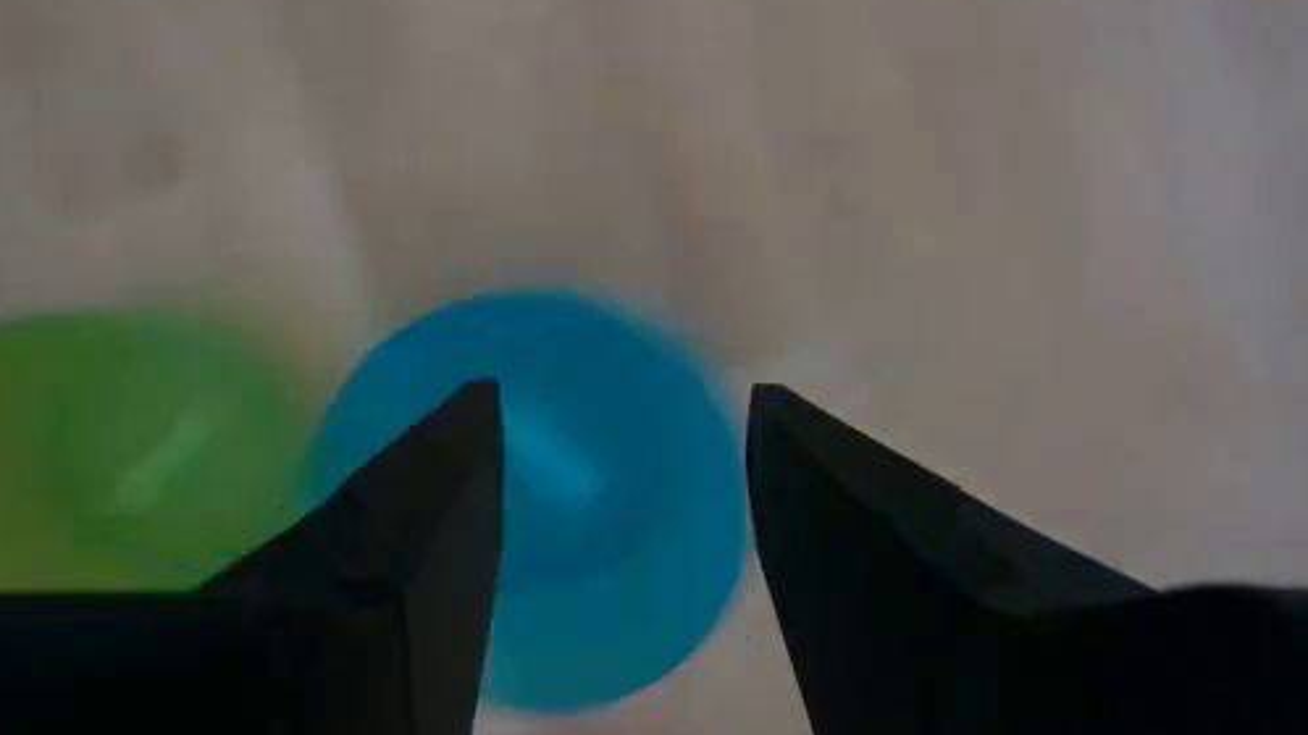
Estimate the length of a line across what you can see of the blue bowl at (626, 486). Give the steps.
Actual span ≈ 14.0 cm
Edge pixels: (421, 320), (691, 649)
Span in pixels = sqrt((691 - 421)^2 + (649 - 320)^2) = 426 px
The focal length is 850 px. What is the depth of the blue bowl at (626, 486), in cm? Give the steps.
Distance = focal length * actual span / span in pixels = 850 * 14.0 / 426 = 27.9 cm
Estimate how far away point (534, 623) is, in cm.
28.3
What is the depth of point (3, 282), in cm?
27.9
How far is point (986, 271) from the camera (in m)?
0.253
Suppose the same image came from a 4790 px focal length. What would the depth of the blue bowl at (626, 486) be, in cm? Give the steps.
Distance = focal length * actual span / span in pixels = 4790 * 14.0 / 426 = 157.4 cm
